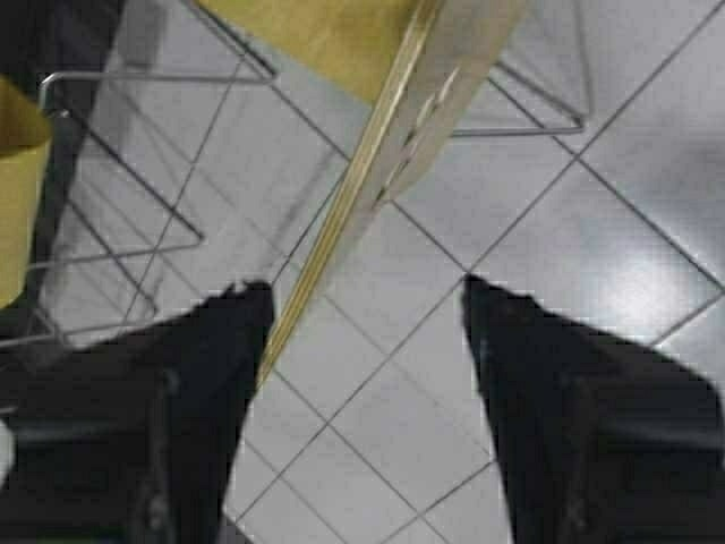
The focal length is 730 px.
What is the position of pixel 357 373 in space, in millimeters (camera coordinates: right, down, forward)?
(-79, 245, 1510)

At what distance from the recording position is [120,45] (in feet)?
4.778

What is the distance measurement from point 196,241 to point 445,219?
2.002ft

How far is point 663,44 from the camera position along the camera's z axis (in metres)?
0.977

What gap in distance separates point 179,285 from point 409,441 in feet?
2.062

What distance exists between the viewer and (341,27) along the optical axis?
68.5 cm

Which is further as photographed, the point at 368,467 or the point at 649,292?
the point at 368,467

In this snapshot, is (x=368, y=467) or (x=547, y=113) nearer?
(x=547, y=113)

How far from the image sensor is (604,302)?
118.2cm

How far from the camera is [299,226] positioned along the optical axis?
4.624ft

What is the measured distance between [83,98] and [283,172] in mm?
541

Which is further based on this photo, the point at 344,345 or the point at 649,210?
the point at 344,345

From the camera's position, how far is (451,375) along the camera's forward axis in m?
1.396

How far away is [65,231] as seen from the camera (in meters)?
1.811

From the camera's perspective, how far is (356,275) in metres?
1.402

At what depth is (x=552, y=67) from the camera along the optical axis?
106.0 cm

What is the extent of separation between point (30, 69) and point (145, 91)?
0.371 m

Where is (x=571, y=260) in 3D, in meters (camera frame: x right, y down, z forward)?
(0.284, 0.008, 1.180)

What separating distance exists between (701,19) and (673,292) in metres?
0.404

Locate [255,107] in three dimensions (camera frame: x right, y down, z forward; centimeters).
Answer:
(-25.8, -27.3, 134.4)

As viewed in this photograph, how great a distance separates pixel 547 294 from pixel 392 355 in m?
0.366
